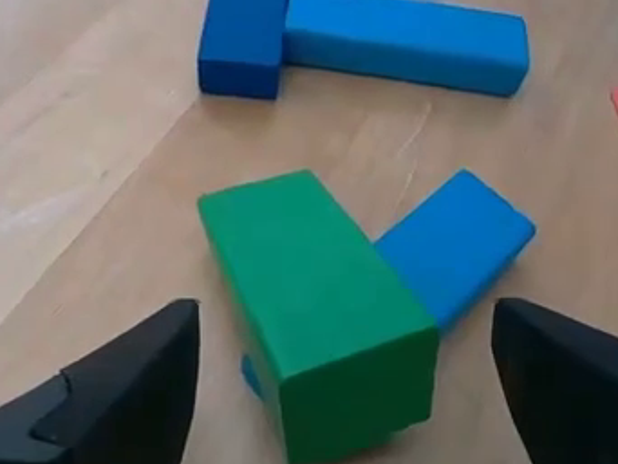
Q1. Is it true that the blue block at pixel (452, 242) is anywhere but the right half of the image?
A1. no

Q2. Once the picture is given a quarter turn to the left, is the blue block at pixel (452, 242) positioned lower or higher than the green block at pixel (318, 315)?
A2. higher

